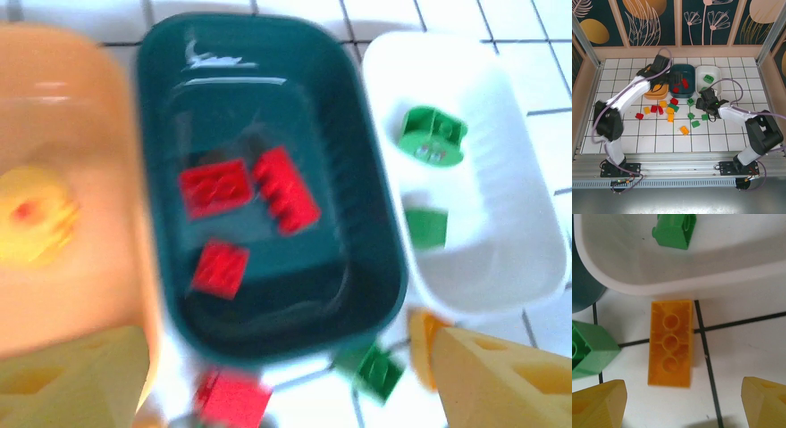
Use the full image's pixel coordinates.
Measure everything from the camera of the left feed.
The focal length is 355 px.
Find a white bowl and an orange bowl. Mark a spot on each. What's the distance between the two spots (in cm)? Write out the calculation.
White bowl: pixel (527, 178), depth ≈ 32.1 cm
Orange bowl: pixel (89, 134), depth ≈ 26.6 cm
Gap in the image plane ≈ 37.2 cm
Depth gap = 32.1 - 26.6 = 5.5 cm
Straight-line distance = sqrt(gap in the image plane^2 + depth gap^2) = sqrt(37.2^2 + 5.5^2) = 37.6 cm
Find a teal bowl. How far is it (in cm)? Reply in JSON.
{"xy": [161, 134], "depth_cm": 27.4}
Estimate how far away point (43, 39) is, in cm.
21.8
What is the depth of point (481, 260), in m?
0.347
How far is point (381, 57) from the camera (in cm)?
30.5
